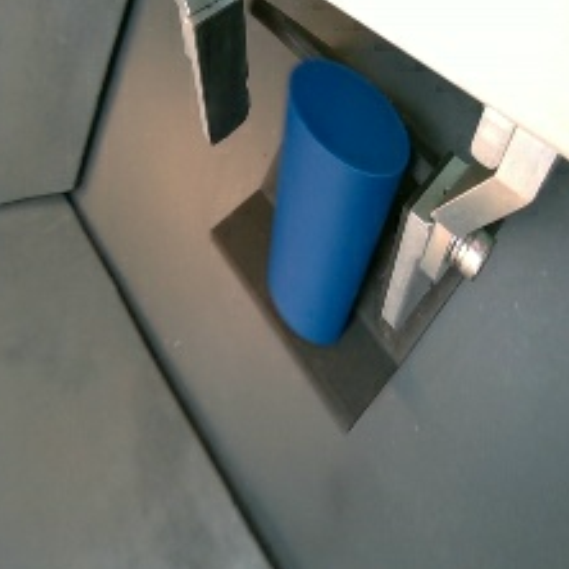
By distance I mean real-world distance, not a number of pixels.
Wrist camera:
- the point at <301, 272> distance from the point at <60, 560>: 24.6 centimeters
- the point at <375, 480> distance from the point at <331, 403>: 6.1 centimeters
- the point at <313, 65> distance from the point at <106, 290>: 26.7 centimeters
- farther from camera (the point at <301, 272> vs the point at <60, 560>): the point at <60, 560>
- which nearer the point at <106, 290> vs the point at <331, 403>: the point at <331, 403>
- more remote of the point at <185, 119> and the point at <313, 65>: the point at <185, 119>
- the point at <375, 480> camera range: 24.2 centimeters
